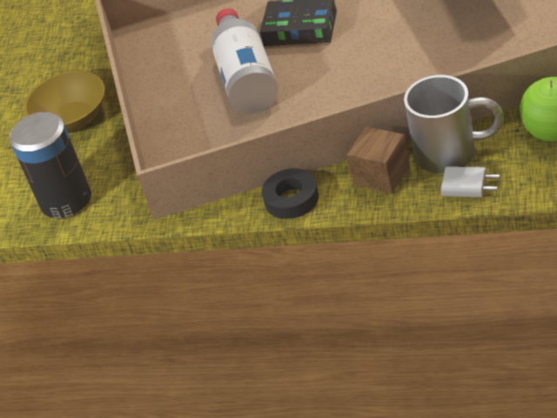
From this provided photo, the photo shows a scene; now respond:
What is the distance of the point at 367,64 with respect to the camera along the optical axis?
1.775 meters

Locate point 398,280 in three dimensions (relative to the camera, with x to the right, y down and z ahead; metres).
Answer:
(0.224, 0.134, 2.596)

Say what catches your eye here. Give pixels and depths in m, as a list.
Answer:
- can (50,165): 1.624 m
- box (298,22): 1.824 m

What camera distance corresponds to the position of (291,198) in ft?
5.274

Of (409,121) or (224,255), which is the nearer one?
(409,121)

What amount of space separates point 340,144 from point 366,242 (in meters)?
1.050

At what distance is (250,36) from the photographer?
1770 mm

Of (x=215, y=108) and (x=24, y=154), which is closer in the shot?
(x=24, y=154)

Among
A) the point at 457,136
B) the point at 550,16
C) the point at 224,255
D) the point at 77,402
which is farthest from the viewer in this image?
the point at 224,255

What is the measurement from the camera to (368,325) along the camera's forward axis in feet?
8.316

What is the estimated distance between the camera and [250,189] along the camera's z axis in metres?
1.659

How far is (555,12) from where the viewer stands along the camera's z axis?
5.819ft

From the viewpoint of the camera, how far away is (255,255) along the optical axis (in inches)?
106.87

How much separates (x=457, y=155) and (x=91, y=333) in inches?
48.57

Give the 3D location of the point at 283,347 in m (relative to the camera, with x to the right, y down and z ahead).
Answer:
(0.009, 0.252, 2.538)

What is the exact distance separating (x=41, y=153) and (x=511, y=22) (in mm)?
622

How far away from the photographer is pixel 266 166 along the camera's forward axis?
64.61 inches

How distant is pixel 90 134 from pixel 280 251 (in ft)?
3.172
